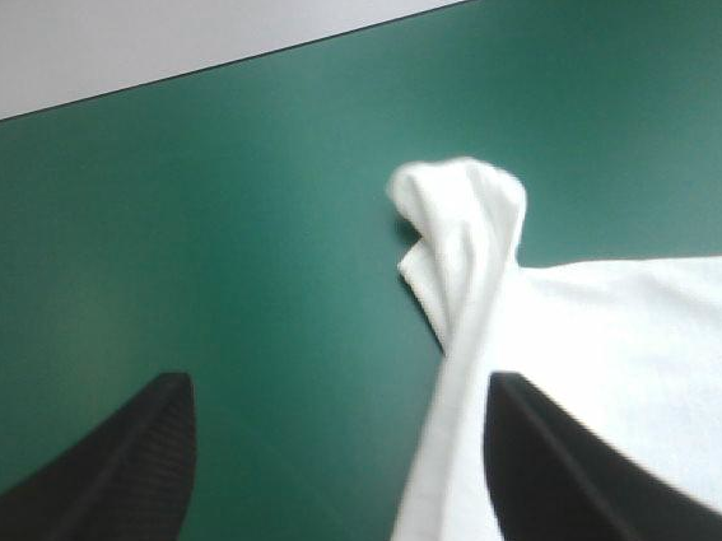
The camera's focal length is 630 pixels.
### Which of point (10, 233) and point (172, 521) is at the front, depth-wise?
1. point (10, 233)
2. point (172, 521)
2.

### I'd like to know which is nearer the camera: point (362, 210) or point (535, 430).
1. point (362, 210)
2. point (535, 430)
2.

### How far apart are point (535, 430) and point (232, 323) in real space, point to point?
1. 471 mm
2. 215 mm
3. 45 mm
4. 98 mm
2.

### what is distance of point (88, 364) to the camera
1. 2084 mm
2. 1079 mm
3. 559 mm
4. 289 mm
4.

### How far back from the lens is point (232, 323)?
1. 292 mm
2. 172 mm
1.

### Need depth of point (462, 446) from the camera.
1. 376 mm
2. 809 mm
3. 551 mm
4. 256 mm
4.

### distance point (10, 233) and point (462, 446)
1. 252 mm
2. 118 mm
1.

